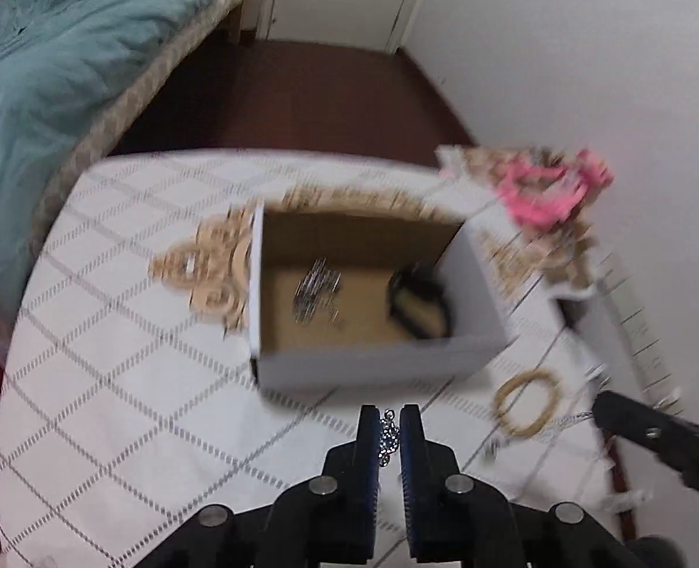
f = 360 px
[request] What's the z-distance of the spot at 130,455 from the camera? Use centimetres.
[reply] 19.5 centimetres.
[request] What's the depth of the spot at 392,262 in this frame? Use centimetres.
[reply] 32.8 centimetres.
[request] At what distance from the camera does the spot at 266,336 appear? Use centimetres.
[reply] 27.1 centimetres.
